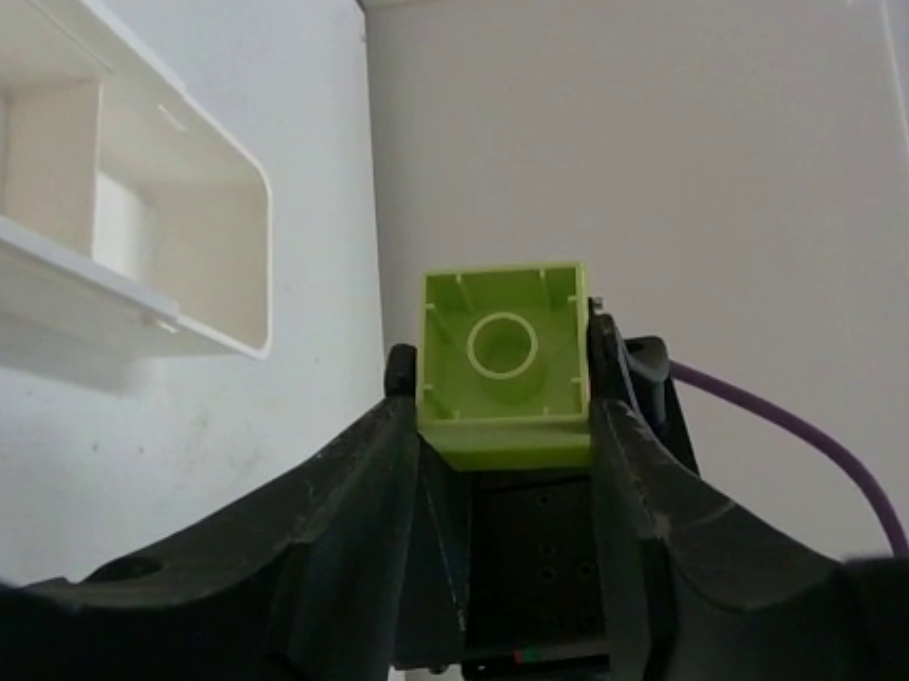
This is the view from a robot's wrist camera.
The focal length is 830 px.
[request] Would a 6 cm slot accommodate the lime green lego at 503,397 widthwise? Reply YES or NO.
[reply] YES.
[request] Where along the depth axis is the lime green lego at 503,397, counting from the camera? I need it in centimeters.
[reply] 15.6 cm.
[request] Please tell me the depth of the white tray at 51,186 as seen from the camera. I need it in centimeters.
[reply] 29.7 cm.
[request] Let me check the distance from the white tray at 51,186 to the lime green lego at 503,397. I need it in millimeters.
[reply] 231 mm.
